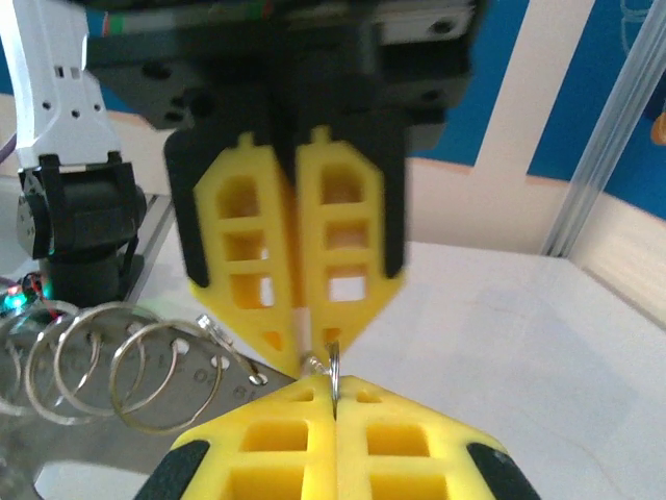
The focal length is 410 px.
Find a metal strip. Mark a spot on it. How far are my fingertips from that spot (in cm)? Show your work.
Where the fingertips would meet: pixel (336, 396), depth ≈ 9.4 cm
Metal strip: pixel (643, 68), depth ≈ 66.8 cm
Forward = object depth − fingertip depth = 66.8 − 9.4 = 57.4 cm
Right of the fingertips ≈ 51.4 cm
Down from the fingertips ≈ -33.3 cm
Distance = √(forward² + right² + down²) = √(57.4² + 51.4² + (-33.3)²) = 83.9 cm
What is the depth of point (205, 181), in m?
0.094
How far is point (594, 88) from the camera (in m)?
0.694
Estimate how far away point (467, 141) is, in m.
0.707
